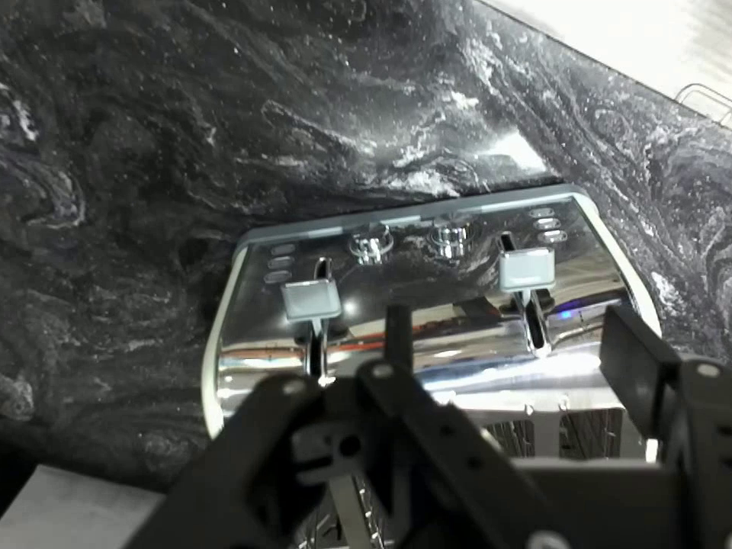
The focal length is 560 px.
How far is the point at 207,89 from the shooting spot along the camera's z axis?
384 mm

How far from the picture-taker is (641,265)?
45.9 cm

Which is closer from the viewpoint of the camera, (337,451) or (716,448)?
(716,448)

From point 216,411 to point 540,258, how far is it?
197 mm

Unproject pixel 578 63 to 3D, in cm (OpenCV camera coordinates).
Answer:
(14.5, -14.4, 37.4)

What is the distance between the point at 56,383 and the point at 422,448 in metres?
0.53

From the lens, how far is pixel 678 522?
3.14 inches

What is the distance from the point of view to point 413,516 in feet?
0.33

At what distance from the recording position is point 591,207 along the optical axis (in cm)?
39.4

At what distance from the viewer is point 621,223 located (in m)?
0.44

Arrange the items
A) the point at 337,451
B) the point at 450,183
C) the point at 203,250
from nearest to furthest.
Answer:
the point at 337,451 < the point at 450,183 < the point at 203,250

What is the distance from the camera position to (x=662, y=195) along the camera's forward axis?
1.398 feet

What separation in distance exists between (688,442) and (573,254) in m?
0.27

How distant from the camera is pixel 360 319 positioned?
33.3 centimetres

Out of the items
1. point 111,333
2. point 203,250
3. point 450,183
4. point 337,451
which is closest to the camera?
point 337,451

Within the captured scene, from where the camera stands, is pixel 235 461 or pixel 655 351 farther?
pixel 655 351

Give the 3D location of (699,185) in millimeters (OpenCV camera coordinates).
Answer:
(261, -70, 421)

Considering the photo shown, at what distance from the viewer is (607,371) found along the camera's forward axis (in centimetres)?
15.9

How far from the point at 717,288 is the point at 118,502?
60.1cm

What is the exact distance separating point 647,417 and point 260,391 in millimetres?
92

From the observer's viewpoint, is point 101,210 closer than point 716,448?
No

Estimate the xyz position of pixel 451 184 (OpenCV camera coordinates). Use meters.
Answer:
(0.064, -0.068, 0.417)

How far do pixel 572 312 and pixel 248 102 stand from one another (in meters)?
0.25
